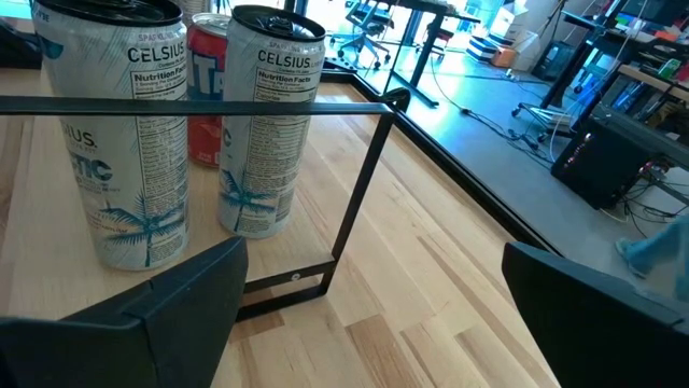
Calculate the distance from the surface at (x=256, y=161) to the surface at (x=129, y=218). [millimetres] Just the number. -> 79
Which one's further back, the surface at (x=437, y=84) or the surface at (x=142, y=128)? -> surface at (x=437, y=84)
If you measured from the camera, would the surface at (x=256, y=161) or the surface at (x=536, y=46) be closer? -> surface at (x=256, y=161)
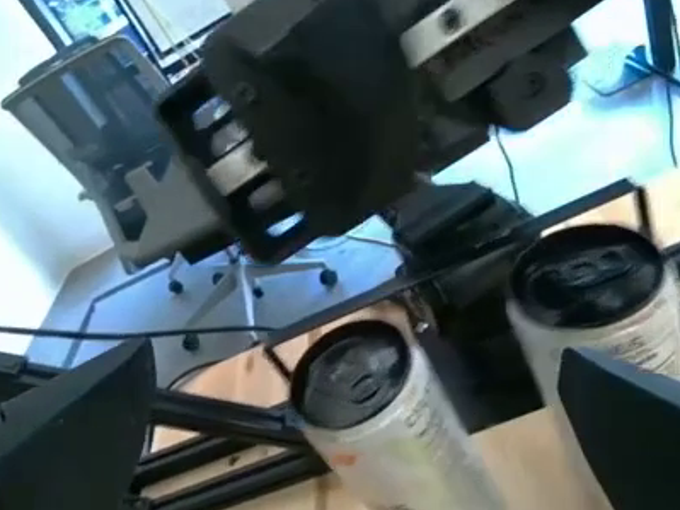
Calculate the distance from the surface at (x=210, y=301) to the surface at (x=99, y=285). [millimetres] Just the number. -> 1075
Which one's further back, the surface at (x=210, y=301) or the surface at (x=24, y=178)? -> surface at (x=24, y=178)
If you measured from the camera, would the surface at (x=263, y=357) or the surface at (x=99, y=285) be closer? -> surface at (x=263, y=357)
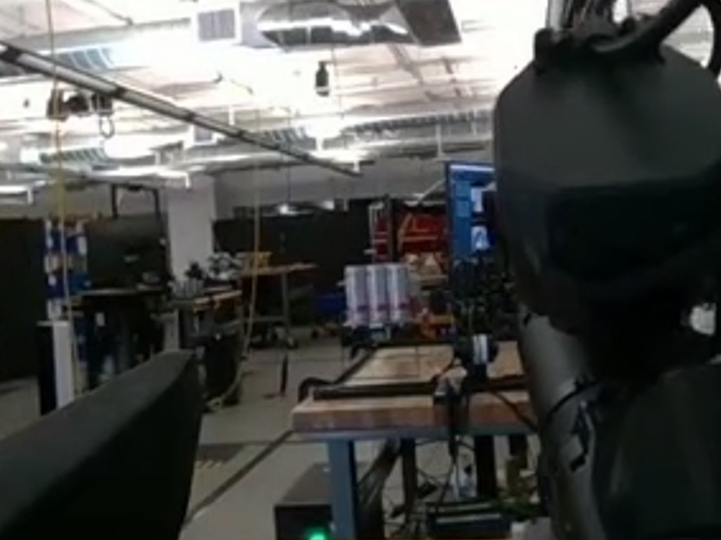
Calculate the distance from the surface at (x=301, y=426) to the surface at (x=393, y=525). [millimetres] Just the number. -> 643
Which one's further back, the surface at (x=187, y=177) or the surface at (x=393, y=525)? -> surface at (x=187, y=177)
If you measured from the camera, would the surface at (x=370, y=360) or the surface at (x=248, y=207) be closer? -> surface at (x=370, y=360)
